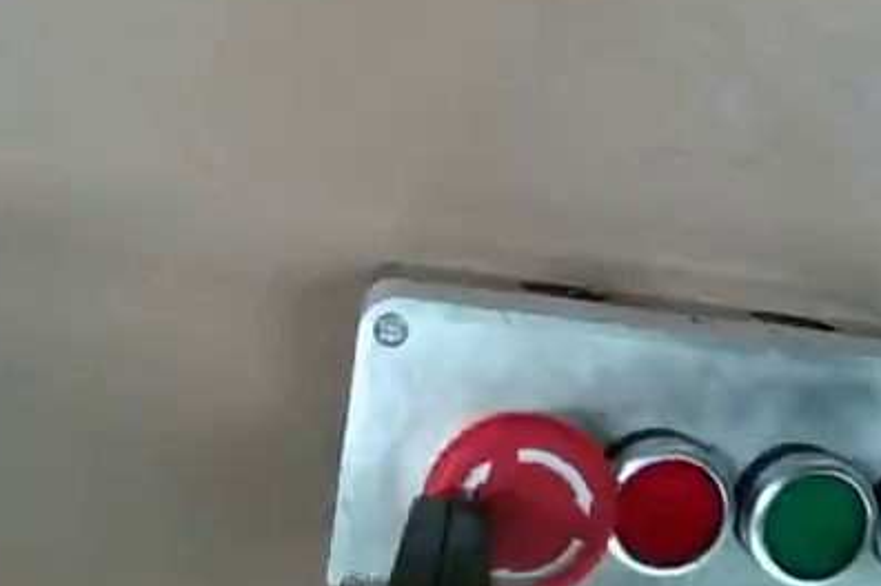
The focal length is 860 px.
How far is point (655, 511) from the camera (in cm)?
17.5
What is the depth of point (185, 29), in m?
0.227
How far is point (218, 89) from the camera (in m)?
0.230
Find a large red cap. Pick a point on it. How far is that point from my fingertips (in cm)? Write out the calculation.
Where the fingertips would meet: at (455, 544), depth: about 15.6 cm
Large red cap: at (544, 480), depth: about 16.6 cm
Ahead = object depth - fingertip depth = 16.6 - 15.6 = 1.0 cm
Right of the fingertips: about 1.7 cm
Down from the fingertips: about -0.9 cm
Distance = sqrt(ahead^2 + right^2 + down^2) = sqrt(1.0^2 + 1.7^2 + (-0.9)^2) = 2.2 cm
